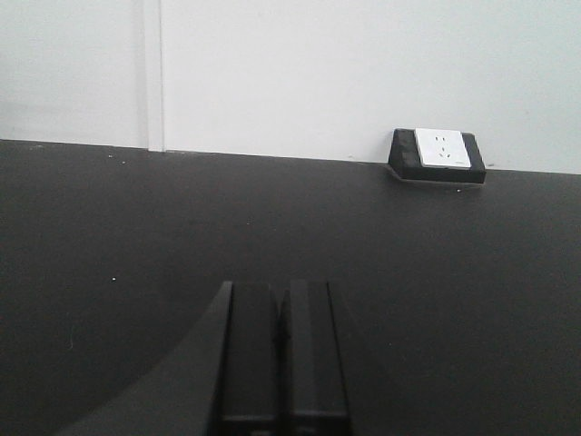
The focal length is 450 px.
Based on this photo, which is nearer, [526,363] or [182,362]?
[182,362]

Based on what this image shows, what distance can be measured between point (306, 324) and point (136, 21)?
0.72 m

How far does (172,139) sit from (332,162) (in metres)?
0.29

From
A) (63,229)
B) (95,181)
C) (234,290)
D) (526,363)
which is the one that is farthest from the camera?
(95,181)

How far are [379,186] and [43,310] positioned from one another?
50.7cm

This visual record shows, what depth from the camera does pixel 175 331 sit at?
36.4cm

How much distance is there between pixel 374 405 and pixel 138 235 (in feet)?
1.52

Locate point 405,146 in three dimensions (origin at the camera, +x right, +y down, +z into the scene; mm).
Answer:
(217, -91, 778)

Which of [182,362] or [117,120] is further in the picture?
[117,120]

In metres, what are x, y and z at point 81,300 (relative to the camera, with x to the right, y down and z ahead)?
(-0.172, 0.087, 0.391)

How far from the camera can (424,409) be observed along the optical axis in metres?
0.31

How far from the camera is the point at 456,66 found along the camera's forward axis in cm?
77.3

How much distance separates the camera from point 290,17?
0.72m

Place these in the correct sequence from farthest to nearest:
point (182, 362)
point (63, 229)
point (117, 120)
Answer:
point (117, 120) → point (63, 229) → point (182, 362)

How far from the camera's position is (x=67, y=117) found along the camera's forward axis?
2.494ft

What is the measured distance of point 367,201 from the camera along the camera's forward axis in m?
0.66

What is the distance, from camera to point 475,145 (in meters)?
0.79

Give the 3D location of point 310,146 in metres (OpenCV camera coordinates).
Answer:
(0.056, -0.095, 0.815)

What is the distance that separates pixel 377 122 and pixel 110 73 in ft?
1.51

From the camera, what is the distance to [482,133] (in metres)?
0.83

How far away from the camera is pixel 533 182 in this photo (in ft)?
2.64

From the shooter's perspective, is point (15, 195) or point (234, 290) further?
point (15, 195)

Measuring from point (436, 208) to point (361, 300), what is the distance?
287mm
